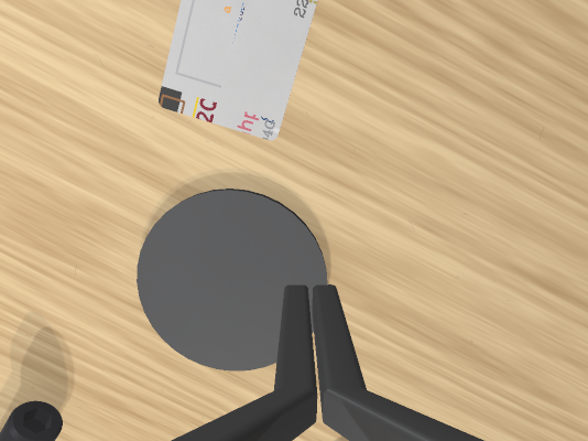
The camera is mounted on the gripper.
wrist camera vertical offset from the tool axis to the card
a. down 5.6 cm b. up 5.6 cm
b.
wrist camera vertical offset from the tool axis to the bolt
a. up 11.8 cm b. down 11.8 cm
b.
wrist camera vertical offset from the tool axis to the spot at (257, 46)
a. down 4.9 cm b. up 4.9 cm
b.
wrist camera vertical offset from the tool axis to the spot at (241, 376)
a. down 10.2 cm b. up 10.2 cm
a.
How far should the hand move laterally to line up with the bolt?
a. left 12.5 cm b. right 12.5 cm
a.
